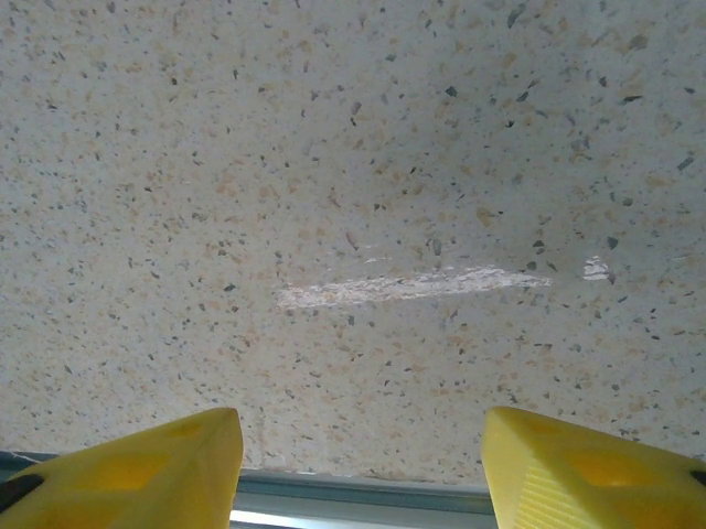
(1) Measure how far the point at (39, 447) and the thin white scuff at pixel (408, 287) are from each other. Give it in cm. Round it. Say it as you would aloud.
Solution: twenty-eight centimetres
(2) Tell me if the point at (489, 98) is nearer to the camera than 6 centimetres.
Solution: no
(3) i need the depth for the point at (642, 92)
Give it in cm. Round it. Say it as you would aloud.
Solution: ten centimetres
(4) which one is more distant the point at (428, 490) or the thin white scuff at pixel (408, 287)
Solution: the point at (428, 490)
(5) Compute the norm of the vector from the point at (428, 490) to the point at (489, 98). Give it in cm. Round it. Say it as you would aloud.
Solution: sixteen centimetres
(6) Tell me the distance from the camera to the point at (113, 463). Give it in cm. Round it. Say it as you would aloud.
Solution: seven centimetres
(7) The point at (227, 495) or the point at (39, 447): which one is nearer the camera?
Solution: the point at (227, 495)
